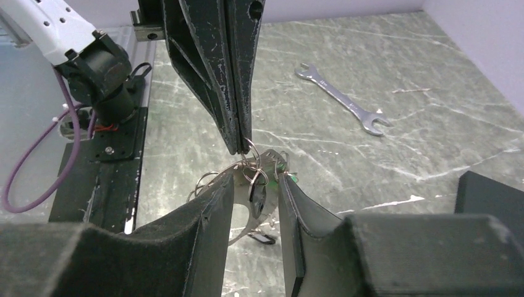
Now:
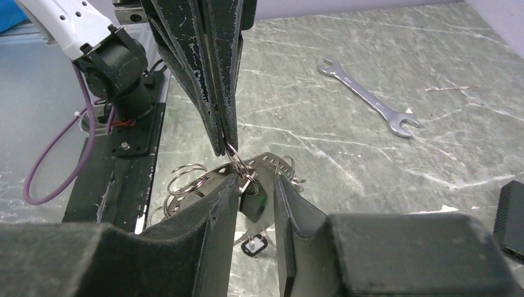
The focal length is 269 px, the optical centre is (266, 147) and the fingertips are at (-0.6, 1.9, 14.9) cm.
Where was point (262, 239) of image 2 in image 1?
[253, 234]
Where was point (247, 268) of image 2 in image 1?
[237, 262]
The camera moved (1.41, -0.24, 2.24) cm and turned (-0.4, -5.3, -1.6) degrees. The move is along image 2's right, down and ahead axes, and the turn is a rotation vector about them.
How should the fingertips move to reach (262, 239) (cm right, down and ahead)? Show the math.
Same point in image 1: (253, 234)
Lens distortion: small, but the parallax is too slight for a reliable depth
Depth ≈ 33.8 cm
Right of the camera = (x − centre x) × depth ÷ focal length = (262 − 266) × 33.8 ÷ 269 = -0.5 cm
Down from the camera = (y − centre y) × depth ÷ focal length = (239 − 147) × 33.8 ÷ 269 = 11.6 cm
From the fingertips = (right, down, depth) − fingertips = (-0.5, 11.6, 33.8) − (-0.6, 1.9, 14.9) = (0.1, 9.7, 18.9) cm
Would closing now pinch that exact spot? no
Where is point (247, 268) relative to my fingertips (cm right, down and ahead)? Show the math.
Same point in image 1: (237, 262)
Lens distortion: small
Corrected for the turn = (237, 262) rotated by (0.4, 5.3, 1.6) degrees = (259, 259)
Parallax in x = 259 − 247 = 12 px
Pixels from centre = 259 − 266 = -7 px
Depth = (focal length × move right − pixels from centre × move ahead) ÷ parallax = (269 × 1.41 − (-7) × 2.24) ÷ 12 = (379.29 − (-15.68)) ÷ 12 = 394.97 ÷ 12 = 32.9 cm
Right of the camera = (x − centre x) × depth ÷ focal length = (247 − 266) × 32.9 ÷ 269 = -2.3 cm
Down from the camera = (y − centre y) × depth ÷ focal length = (268 − 147) × 32.9 ÷ 269 = 14.8 cm
From the fingertips = (right, down, depth) − fingertips = (-2.3, 14.8, 32.9) − (-0.6, 1.9, 14.9) = (-1.7, 12.9, 18.0) cm
Would closing now pinch that exact spot? no
